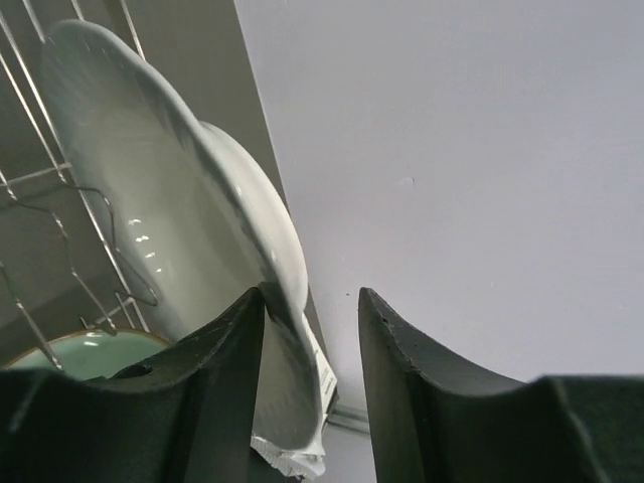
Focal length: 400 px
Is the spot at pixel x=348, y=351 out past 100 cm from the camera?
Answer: No
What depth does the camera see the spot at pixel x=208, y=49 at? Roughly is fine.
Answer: 40 cm
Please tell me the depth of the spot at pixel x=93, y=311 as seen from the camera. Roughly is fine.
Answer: 30 cm
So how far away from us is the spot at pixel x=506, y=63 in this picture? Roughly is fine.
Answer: 35 cm
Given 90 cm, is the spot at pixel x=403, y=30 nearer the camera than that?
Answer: Yes
